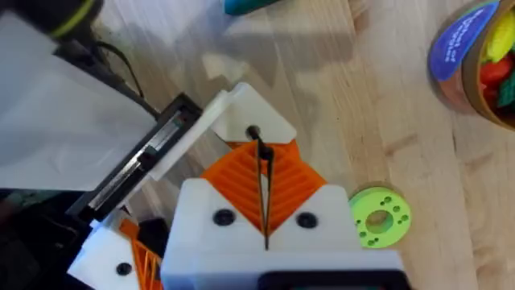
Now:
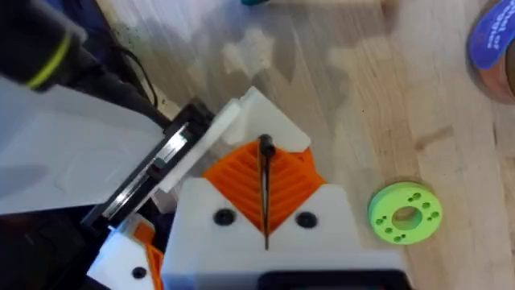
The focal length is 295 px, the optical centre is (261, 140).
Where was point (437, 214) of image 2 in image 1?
[406, 217]
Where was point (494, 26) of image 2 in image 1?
[450, 43]
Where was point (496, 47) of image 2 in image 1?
[453, 60]
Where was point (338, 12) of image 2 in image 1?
[314, 26]
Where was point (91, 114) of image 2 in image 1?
[91, 94]
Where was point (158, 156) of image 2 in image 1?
[149, 144]
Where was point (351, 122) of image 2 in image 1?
[326, 129]
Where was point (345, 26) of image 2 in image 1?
[321, 39]
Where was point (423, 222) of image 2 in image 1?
[394, 225]
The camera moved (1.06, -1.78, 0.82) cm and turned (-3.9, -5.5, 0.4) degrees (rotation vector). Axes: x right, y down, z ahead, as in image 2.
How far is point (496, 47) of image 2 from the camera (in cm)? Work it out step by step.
In image 1: (453, 60)
Lens distortion: small
Without the rotation = (453, 60) rotated by (3.9, 5.5, -0.4) degrees = (500, 30)
Parallax in y = 30 − 47 = -17 px
Pixels from centre = 30 − 140 = -110 px
Depth = (focal length × move down − pixels from centre × move ahead) ÷ parallax = (295 × (-1.78) − (-110) × 0.82) ÷ (-17) = (-525.1 − (-90.2)) ÷ (-17) = -434.9 ÷ (-17) = 25.6 cm
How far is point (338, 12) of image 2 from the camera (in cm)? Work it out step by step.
In image 1: (314, 26)
Lens distortion: small
Without the rotation = (314, 26) rotated by (3.9, 5.5, -0.4) degrees = (345, -1)
Parallax in y = -1 − 12 = -13 px
Pixels from centre = -1 − 140 = -141 px
Depth = (focal length × move down − pixels from centre × move ahead) ÷ parallax = (295 × (-1.78) − (-141) × 0.82) ÷ (-13) = (-525.1 − (-115.62)) ÷ (-13) = -409.48 ÷ (-13) = 31.5 cm
